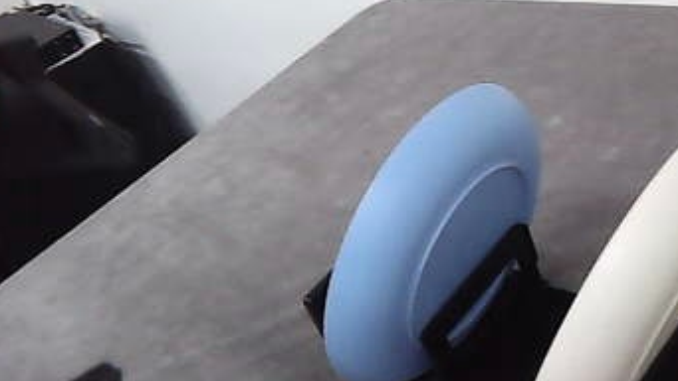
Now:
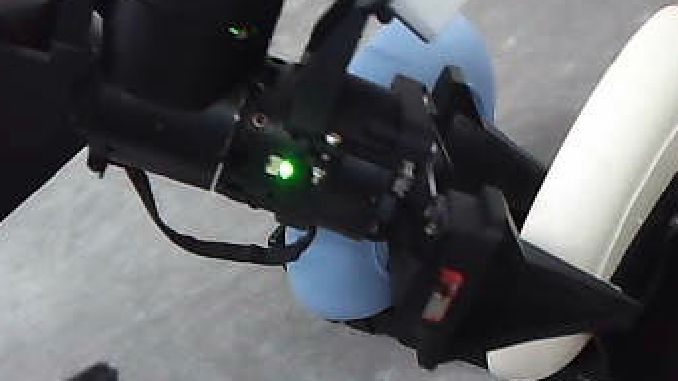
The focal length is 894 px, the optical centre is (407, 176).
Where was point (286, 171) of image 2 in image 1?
moved
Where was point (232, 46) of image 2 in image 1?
moved
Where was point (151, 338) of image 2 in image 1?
out of view
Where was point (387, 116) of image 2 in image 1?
moved
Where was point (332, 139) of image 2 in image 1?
moved
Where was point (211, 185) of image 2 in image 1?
moved
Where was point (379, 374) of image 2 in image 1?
out of view
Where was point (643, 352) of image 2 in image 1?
out of view
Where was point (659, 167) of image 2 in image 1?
out of view
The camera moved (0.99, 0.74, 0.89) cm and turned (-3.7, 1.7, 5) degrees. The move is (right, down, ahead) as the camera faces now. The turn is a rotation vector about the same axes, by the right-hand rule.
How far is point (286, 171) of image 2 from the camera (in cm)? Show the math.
Same point in image 1: it moved, so can't triangulate
Depth ≈ 31.9 cm
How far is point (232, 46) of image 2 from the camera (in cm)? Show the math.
Same point in image 1: it moved, so can't triangulate
Depth ≈ 29.6 cm
